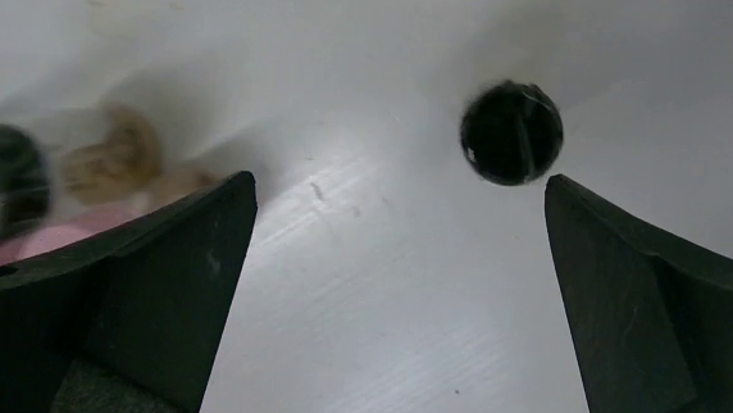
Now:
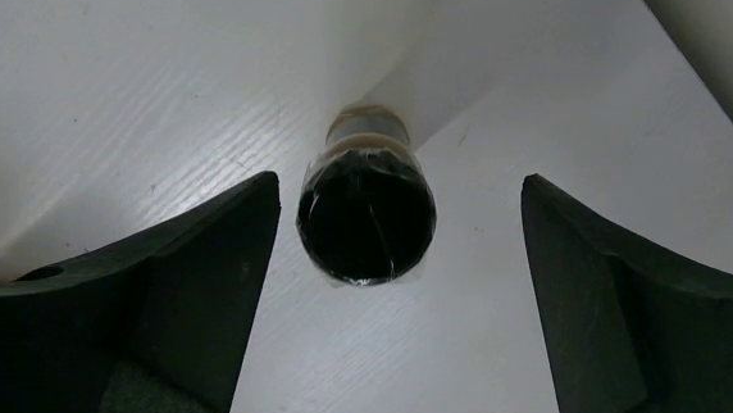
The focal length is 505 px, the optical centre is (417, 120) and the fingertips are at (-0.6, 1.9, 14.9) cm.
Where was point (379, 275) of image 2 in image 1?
[515, 176]
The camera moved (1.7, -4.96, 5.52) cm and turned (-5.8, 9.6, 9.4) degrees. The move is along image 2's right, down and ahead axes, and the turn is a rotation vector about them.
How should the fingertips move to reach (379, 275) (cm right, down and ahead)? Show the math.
Same point in image 1: (515, 176)
Lens distortion: small
Without the rotation = (515, 176) rotated by (5.8, -9.6, -9.4) degrees = (433, 115)
Parallax in y = 115 - 275 = -160 px
Pixels from centre = 115 - 120 = -5 px
Depth = (focal length * move down - pixels from centre * move ahead) / parallax = (505 * (-4.96) - (-5) * 5.52) / (-160) = (-2504.8 - (-27.6)) / (-160) = -2477.2 / (-160) = 15.5 cm
Right of the camera = (x - centre x) * depth / focal length = (379 - 417) * 15.5 / 505 = -1.2 cm
Down from the camera = (y - centre y) * depth / focal length = (275 - 120) * 15.5 / 505 = 4.8 cm
From the fingertips = (right, down, depth) - fingertips = (-1.2, 4.8, 15.5) - (-0.6, 1.9, 14.9) = (-0.6, 2.9, 0.6) cm
Is that point where the fingertips would close? no
